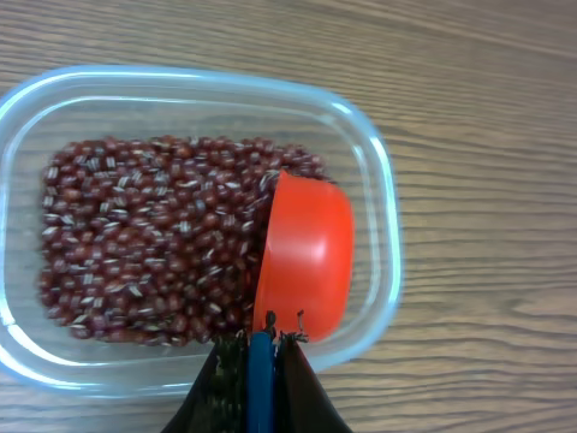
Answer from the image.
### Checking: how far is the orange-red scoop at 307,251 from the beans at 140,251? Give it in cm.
My estimate is 7.1 cm.

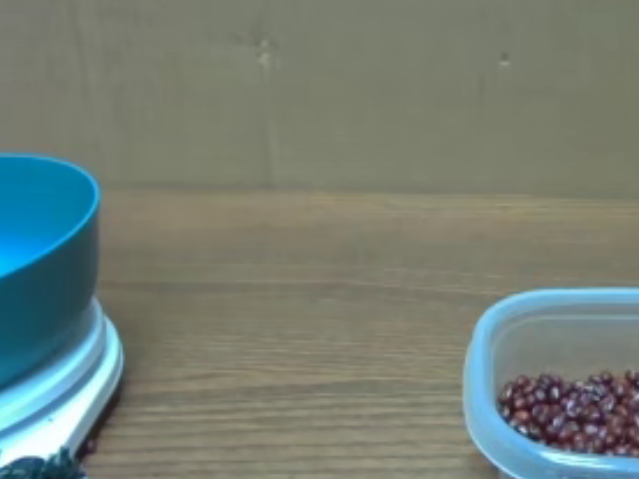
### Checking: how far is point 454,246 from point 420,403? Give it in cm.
My estimate is 17.8 cm.

